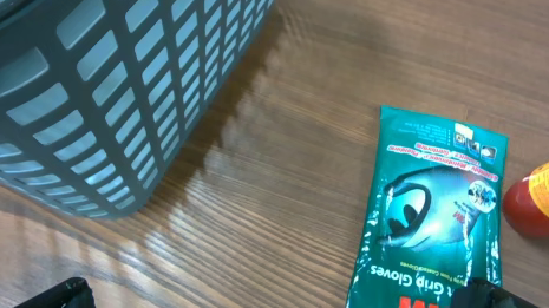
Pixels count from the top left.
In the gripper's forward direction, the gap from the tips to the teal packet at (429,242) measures 8.5in.
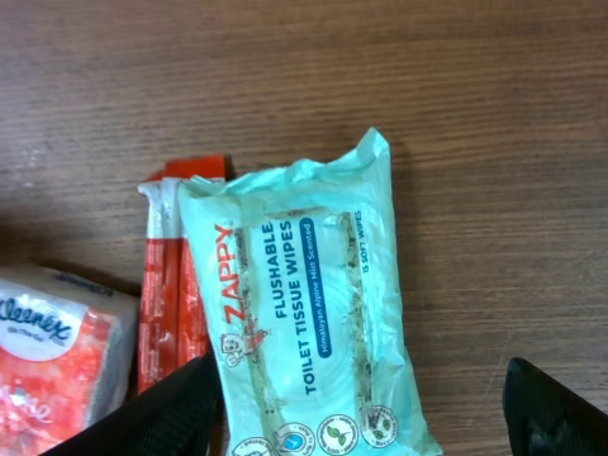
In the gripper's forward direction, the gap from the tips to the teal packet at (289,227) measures 2.1in.
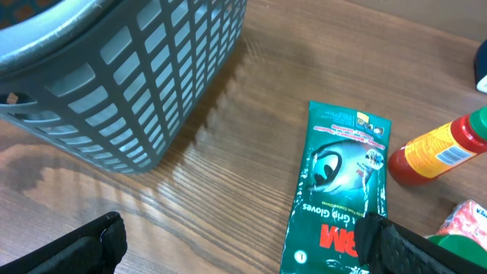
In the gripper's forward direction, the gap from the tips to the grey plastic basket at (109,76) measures 3.8in.
